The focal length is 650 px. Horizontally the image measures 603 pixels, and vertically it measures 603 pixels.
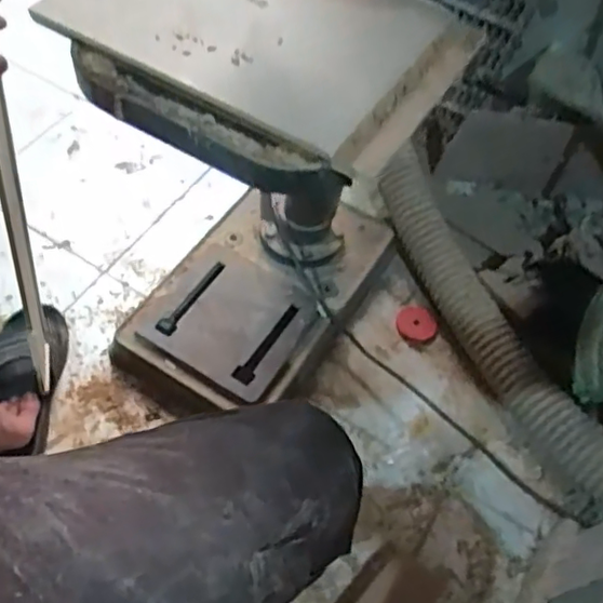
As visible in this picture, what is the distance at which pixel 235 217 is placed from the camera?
1078mm

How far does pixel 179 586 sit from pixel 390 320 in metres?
0.696

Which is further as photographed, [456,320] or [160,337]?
[456,320]

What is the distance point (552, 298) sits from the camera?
3.237ft

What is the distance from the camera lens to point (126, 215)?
1.113m

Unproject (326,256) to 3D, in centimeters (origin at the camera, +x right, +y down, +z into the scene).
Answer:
(3.6, -6.8, 103.5)

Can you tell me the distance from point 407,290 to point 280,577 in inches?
26.63

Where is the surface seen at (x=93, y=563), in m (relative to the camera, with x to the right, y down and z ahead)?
(-0.129, 0.163, 0.384)

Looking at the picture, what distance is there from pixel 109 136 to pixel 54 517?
3.063ft

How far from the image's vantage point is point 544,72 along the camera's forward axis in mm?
970

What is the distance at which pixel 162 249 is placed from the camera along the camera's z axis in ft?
3.481

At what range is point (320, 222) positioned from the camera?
101.7 centimetres

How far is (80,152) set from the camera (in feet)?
3.876

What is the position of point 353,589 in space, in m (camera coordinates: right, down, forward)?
(0.062, 0.350, 0.792)

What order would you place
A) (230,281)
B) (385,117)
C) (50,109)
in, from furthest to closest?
(50,109) > (230,281) > (385,117)

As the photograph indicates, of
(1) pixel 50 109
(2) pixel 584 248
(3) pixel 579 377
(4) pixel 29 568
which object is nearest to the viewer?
(4) pixel 29 568

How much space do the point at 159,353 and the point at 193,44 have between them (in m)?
0.491

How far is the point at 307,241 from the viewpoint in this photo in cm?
102.8

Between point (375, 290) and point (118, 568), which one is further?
point (375, 290)

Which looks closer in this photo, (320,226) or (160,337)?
(160,337)

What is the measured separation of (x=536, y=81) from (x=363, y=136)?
58.0 cm

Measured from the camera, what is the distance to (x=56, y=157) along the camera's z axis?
3.880 feet

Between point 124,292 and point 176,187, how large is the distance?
24.4 centimetres
